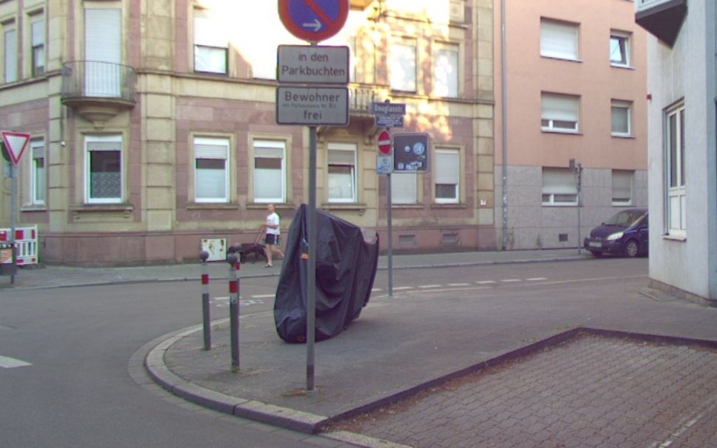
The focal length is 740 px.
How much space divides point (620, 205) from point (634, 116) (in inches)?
141

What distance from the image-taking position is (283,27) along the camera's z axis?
6062 mm

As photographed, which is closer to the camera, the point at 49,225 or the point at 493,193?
the point at 49,225

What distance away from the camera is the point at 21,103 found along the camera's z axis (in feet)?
75.1

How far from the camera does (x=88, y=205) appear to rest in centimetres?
2108

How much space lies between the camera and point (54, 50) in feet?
69.8

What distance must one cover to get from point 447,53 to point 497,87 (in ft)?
7.09

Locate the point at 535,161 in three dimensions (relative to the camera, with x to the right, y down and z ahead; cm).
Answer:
(647, -222, 2634)

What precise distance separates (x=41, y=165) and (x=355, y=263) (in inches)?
613

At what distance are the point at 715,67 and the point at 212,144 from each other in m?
15.3

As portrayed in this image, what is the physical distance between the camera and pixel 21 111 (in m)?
22.9

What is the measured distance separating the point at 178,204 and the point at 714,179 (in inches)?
604

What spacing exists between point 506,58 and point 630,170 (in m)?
7.08

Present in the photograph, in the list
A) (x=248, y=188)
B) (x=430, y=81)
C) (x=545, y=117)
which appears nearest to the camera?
(x=248, y=188)

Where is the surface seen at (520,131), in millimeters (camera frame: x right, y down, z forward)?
(5884, -3245, 26085)

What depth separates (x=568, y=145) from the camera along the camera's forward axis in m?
27.0

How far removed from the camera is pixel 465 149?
25303mm

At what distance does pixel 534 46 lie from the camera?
2632 centimetres

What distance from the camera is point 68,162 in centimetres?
2111

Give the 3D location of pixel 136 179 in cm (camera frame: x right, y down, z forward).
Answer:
(-582, -118, 2088)

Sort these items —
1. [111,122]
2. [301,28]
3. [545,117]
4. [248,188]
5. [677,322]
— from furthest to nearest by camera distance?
[545,117]
[248,188]
[111,122]
[677,322]
[301,28]

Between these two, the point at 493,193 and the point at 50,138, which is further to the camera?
the point at 493,193

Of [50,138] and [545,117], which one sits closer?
[50,138]
